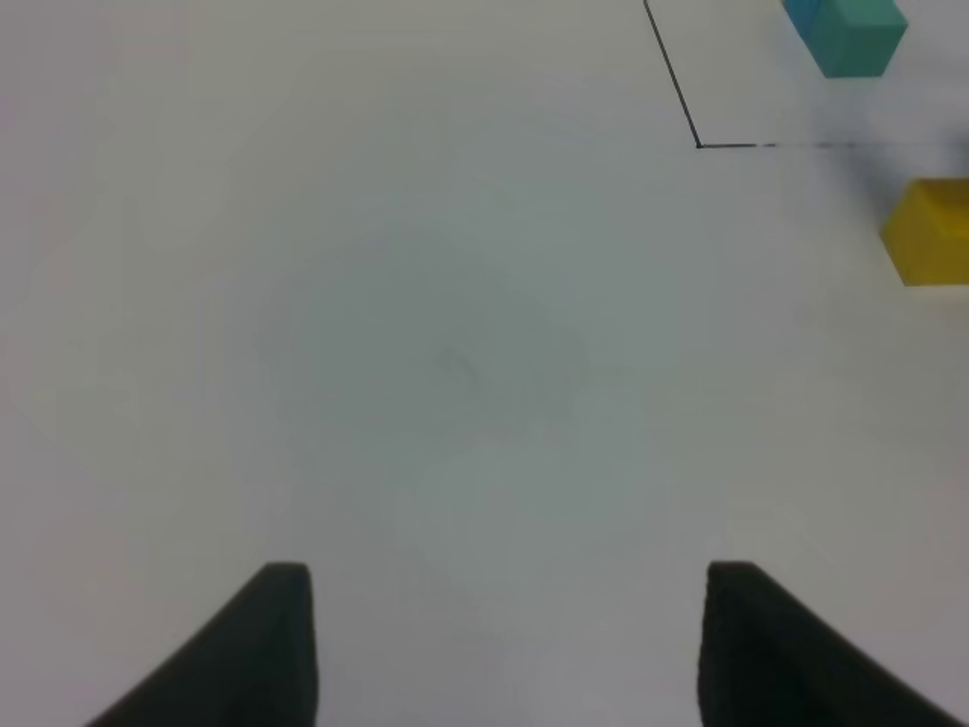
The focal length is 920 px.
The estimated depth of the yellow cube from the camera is 0.471 m.
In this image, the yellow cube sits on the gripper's right.
